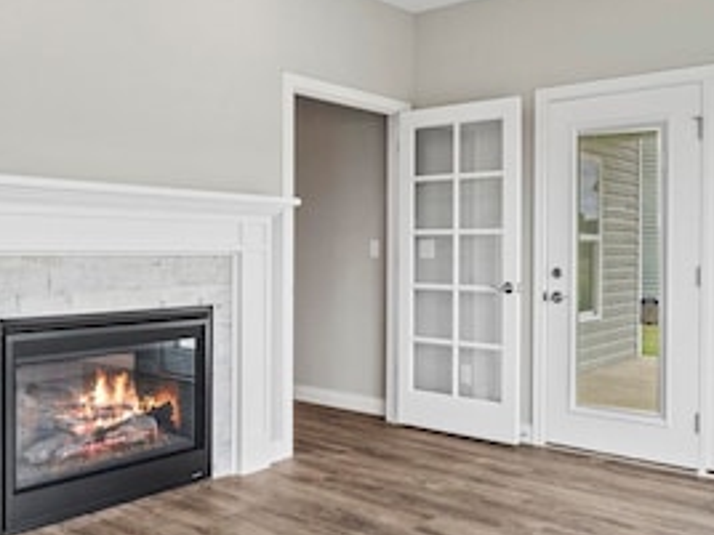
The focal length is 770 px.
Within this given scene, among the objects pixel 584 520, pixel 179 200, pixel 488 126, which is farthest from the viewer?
pixel 488 126

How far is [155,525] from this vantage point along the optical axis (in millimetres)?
3449

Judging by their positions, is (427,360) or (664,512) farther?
(427,360)

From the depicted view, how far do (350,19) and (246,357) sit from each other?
7.02 feet

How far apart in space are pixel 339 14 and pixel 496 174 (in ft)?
4.43

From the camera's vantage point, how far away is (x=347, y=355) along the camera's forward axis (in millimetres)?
5716

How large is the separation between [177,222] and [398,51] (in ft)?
6.69

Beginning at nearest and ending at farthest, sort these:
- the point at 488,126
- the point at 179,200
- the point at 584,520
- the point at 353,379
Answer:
the point at 584,520, the point at 179,200, the point at 488,126, the point at 353,379

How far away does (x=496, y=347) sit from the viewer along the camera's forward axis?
15.2 ft

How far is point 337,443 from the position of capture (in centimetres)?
471

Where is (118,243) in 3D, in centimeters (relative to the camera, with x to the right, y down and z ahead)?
(-103, -11, 369)

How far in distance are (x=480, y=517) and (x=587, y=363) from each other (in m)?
1.33

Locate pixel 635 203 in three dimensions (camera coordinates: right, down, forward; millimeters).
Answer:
(1541, -352, 4018)

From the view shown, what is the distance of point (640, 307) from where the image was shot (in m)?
4.00

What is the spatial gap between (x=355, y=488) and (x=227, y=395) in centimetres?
83

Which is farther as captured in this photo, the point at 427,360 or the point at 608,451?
the point at 427,360

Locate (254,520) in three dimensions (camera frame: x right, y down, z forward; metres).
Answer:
(-0.41, 1.08, 3.44)

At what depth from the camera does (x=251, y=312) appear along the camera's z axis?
13.7ft

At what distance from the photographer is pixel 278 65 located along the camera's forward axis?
438 cm

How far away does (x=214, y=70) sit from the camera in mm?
4096

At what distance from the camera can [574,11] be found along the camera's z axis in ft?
14.1

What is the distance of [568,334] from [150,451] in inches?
89.5

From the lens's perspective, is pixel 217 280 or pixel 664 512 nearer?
pixel 664 512
